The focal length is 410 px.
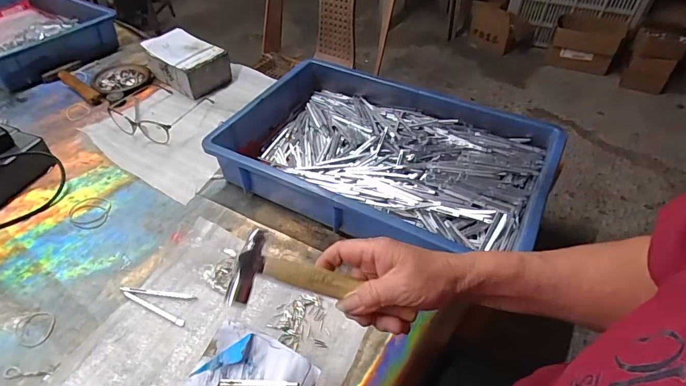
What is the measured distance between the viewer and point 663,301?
24.3 centimetres

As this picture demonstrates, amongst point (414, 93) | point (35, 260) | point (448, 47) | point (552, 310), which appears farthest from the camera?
point (448, 47)

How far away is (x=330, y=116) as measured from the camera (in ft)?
2.230

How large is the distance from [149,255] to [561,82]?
5.346 feet

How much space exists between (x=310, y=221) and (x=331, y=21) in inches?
28.52

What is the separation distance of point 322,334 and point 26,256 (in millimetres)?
388

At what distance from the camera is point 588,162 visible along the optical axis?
138.2cm

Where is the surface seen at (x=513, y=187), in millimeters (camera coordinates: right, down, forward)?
(220, -8, 542)

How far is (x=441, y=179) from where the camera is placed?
0.549 meters

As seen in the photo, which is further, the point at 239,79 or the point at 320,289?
the point at 239,79

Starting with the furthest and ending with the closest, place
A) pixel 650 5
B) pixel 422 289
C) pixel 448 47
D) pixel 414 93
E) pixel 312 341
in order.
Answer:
pixel 448 47, pixel 650 5, pixel 414 93, pixel 312 341, pixel 422 289

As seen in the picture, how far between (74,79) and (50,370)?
1.978 feet

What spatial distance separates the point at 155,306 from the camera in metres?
0.454

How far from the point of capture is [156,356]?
413 mm

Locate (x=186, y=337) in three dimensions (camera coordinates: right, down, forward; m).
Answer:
(-0.169, 0.156, 0.429)

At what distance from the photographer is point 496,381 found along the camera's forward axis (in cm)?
46.1

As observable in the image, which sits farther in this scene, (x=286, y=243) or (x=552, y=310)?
(x=286, y=243)

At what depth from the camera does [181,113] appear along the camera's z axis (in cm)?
72.2

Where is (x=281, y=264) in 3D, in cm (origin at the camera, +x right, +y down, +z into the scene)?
(-5.1, 5.9, 33.1)

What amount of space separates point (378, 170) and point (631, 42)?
1532mm

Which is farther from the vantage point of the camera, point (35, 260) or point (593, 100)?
point (593, 100)

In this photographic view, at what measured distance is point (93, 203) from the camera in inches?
22.19

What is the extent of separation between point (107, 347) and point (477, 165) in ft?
1.635
